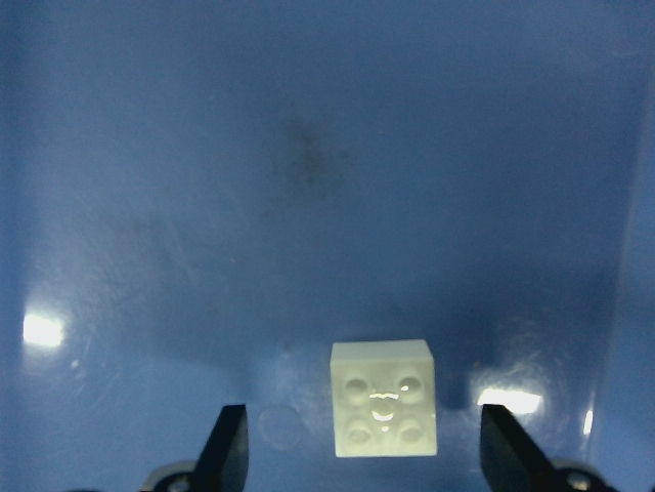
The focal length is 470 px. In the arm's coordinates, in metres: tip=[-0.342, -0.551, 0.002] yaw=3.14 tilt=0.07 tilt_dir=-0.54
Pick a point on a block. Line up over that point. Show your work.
Block: pixel (384, 397)
Spot straight below the gripper: (366, 418)
Gap right in the picture ~ 0.005 m
Gap up in the picture ~ 0.011 m
Picture right, in the arm's axes = (cos(yaw), sin(yaw)) = (cos(3.14), sin(3.14)) = (-1.000, 0.002)
Picture up, in the arm's axes = (-sin(yaw), cos(yaw)) = (-0.002, -1.000)
Move = gap right * picture right + gap up * picture up = 0.005 * (-1.000, 0.002) + 0.011 * (-0.002, -1.000) = (-0.005, -0.011) m
Target = tip + move = (-0.342, -0.551) + (-0.005, -0.011) = (-0.347, -0.562) m
Length of the move = sqrt((-0.005)**2 + (-0.011)**2) = 0.012 m
Lined up before moving (within 0.02 m)? 0.012 < 0.02, so yes
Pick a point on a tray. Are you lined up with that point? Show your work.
Tray: pixel (307, 154)
Spot straight below the gripper: (366, 418)
Gap right in the picture ~ -0.019 m
Gap up in the picture ~ 0.089 m
Picture right, in the arm's axes = (cos(yaw), sin(yaw)) = (cos(3.14), sin(3.14)) = (-1.000, 0.002)
Picture up, in the arm's axes = (-sin(yaw), cos(yaw)) = (-0.002, -1.000)
Move = gap right * picture right + gap up * picture up = -0.019 * (-1.000, 0.002) + 0.089 * (-0.002, -1.000) = (0.019, -0.089) m
Target = tip + move = (-0.342, -0.551) + (0.019, -0.089) = (-0.323, -0.640) m
Length of the move = sqrt(0.019**2 + (-0.089)**2) = 0.091 m
Lined up (within 0.02 m)? 0.091 >= 0.02, so no
